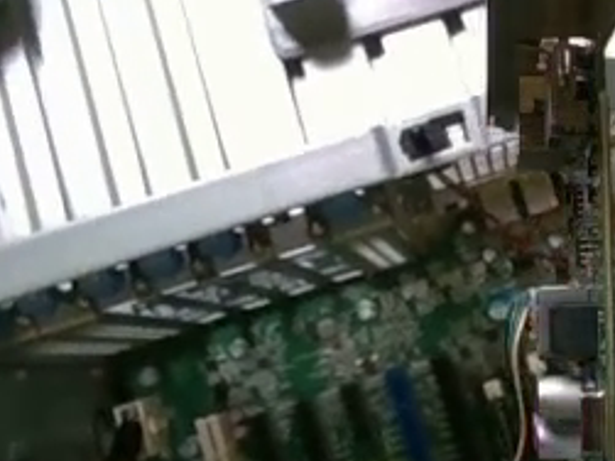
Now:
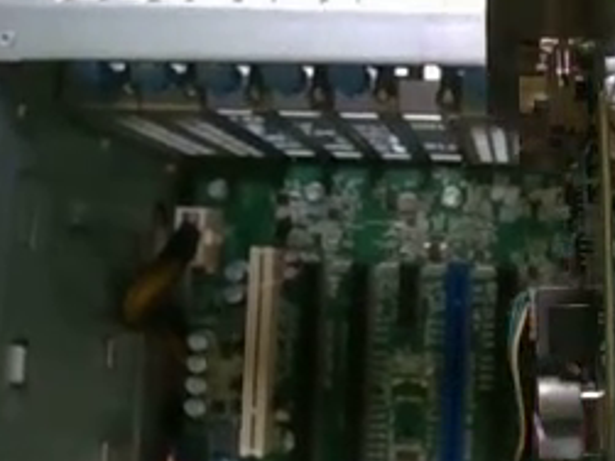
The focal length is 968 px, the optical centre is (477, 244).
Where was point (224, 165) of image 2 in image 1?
[147, 353]
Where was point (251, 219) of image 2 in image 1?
[188, 394]
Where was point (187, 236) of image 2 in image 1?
[129, 433]
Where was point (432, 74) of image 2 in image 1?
[297, 213]
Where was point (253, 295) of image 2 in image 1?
out of view
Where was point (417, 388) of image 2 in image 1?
out of view
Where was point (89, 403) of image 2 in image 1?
out of view
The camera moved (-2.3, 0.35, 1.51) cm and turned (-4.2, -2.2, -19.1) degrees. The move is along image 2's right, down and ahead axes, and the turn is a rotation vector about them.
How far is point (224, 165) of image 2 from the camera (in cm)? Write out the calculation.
Match in image 1: (147, 353)
Lens distortion: small
Without the rotation = (147, 353) rotated by (4.2, 2.2, 19.1) degrees = (182, 176)
Shift in x = 182 − 224 = -42 px
Pixels from centre = 182 − 477 = -295 px
Depth = (focal length × move right − pixels from centre × move ahead) / shift = (968 × (-2.3) − (-295) × 1.51) / (-42) = (-2226.4 − (-445.45)) / (-42) = -1780.95 / (-42) = 42.4 cm
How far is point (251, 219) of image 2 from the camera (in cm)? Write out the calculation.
Match in image 1: (188, 394)
Lens distortion: small
Without the rotation = (188, 394) rotated by (4.2, 2.2, 19.1) degrees = (208, 227)
Shift in x = 208 − 251 = -43 px
Pixels from centre = 208 − 477 = -269 px
Depth = (focal length × move right − pixels from centre × move ahead) / shift = (968 × (-2.3) − (-269) × 1.51) / (-43) = (-2226.4 − (-406.19)) / (-43) = -1820.21 / (-43) = 42.3 cm
